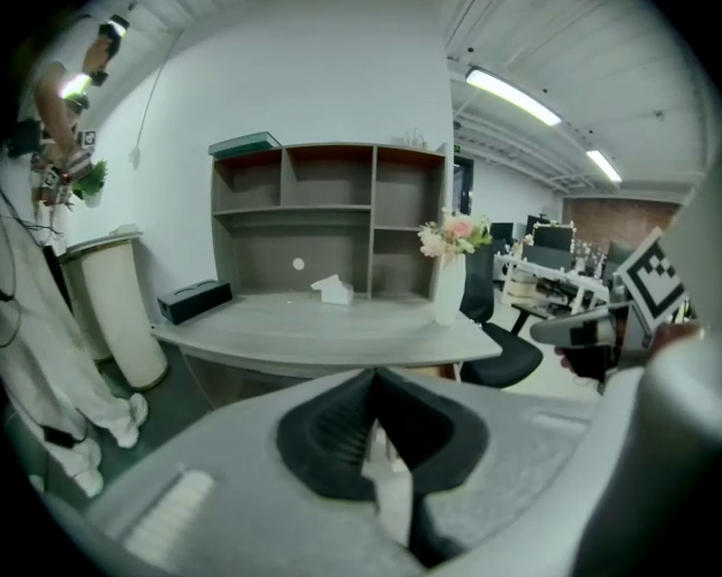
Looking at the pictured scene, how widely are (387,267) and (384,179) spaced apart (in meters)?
0.360

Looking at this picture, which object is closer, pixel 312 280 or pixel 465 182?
pixel 312 280

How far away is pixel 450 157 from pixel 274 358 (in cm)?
91.8

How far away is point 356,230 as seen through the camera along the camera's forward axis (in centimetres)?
67.1

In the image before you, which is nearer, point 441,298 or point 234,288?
point 441,298

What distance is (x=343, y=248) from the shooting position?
69.3cm

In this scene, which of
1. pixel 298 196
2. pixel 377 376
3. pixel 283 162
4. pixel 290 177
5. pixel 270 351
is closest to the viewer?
pixel 377 376

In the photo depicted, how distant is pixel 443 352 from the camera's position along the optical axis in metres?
0.361

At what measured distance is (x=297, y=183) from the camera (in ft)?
1.971

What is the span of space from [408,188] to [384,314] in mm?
501

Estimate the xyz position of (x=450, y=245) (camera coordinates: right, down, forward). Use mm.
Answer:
(212, -100, 375)

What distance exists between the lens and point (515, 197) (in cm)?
269.1

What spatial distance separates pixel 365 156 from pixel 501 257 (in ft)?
8.920

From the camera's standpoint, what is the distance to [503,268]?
264.8 cm

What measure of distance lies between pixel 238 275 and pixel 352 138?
0.762 meters

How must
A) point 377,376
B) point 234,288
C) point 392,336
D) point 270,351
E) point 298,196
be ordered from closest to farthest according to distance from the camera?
point 377,376
point 270,351
point 392,336
point 298,196
point 234,288

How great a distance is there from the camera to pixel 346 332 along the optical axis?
44.6 centimetres

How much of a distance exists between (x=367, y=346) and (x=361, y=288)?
1.228 feet

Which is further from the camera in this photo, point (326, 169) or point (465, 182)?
point (465, 182)

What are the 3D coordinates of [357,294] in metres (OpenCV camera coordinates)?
(-0.014, 0.024, 0.707)

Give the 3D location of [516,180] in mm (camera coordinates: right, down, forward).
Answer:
(3341, -2329, 2570)

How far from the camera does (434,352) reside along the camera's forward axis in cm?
36.3

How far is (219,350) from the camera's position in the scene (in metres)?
0.332
